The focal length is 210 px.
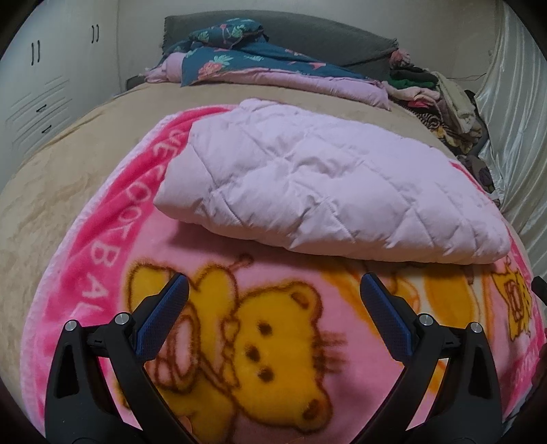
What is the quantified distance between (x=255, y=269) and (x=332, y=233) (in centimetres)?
8.8

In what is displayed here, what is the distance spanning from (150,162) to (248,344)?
1.086ft

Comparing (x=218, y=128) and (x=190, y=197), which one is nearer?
(x=190, y=197)

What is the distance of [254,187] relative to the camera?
19.3cm

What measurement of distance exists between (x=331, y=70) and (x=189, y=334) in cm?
137.1

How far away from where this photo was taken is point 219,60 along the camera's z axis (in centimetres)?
89.7

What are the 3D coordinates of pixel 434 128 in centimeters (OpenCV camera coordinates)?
(126.5, -69.6, 118.2)

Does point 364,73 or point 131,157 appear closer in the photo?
point 131,157

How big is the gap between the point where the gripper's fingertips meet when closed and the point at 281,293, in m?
0.082

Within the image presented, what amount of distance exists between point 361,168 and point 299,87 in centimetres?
98.4

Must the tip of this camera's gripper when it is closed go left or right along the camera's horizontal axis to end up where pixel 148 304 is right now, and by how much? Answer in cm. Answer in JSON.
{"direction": "left", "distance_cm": 5.6}

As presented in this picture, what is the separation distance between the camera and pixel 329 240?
19.4 centimetres

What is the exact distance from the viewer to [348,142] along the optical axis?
0.794ft

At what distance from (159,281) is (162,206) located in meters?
0.076

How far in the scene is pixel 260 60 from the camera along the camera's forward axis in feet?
3.099

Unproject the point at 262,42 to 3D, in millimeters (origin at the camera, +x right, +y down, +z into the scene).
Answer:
(-83, -1363, 1216)

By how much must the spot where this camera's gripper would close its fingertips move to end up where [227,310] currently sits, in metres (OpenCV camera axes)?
(-0.043, 0.054, 0.052)

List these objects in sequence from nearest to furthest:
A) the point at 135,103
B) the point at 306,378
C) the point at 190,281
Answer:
the point at 306,378, the point at 190,281, the point at 135,103

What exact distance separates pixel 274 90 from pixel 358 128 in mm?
794

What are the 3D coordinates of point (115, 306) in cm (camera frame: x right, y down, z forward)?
(-16.3, 9.2, 15.6)

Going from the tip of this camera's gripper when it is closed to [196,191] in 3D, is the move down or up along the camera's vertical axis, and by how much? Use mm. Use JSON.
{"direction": "up", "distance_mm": 58}

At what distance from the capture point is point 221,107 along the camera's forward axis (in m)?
0.543

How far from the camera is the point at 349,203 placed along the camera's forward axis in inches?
7.68

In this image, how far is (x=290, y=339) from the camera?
0.169m

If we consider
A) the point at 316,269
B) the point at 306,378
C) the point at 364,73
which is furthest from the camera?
the point at 364,73

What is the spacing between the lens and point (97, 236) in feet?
0.663

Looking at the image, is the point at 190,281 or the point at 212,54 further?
the point at 212,54
